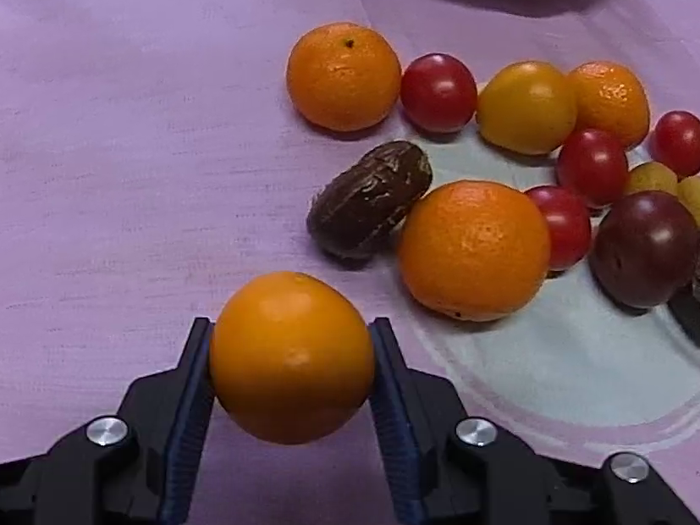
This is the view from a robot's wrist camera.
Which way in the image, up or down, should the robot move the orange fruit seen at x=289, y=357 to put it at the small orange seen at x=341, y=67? up
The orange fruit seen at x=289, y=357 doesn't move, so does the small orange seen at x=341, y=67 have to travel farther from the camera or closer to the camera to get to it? closer
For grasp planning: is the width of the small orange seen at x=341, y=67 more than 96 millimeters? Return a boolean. false
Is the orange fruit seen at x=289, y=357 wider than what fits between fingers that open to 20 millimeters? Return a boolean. true
